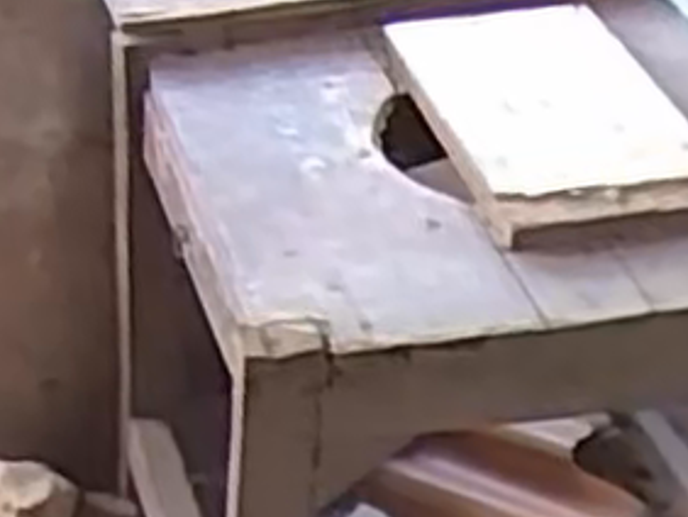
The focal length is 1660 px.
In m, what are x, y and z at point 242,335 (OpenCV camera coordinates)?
(-0.058, 0.044, 0.940)

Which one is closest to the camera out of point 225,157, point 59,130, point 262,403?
point 262,403

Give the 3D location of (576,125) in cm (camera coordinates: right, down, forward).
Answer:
(15.0, -8.6, 108.9)

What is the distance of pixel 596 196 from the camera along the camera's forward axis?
1.03 m

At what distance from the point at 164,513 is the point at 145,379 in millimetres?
121

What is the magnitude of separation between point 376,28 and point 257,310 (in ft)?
0.96

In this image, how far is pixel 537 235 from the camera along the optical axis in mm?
1011

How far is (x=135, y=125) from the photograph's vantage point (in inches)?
47.04

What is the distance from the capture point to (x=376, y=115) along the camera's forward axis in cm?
112.1

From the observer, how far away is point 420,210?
40.52 inches

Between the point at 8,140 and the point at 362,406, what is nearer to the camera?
the point at 362,406

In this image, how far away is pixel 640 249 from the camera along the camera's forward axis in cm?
101.0

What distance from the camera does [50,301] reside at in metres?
1.30

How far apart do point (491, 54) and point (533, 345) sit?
0.937ft

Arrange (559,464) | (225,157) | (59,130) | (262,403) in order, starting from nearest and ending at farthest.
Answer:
(262,403)
(225,157)
(59,130)
(559,464)

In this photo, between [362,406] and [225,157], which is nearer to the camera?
[362,406]

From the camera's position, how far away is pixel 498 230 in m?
1.01

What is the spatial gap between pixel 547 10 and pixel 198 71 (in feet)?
0.85

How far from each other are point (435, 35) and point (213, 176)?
0.21 meters

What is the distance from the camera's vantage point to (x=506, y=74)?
113.2 cm

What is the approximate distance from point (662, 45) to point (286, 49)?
0.876ft

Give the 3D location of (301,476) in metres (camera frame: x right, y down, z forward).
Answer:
(-0.026, 0.130, 0.989)
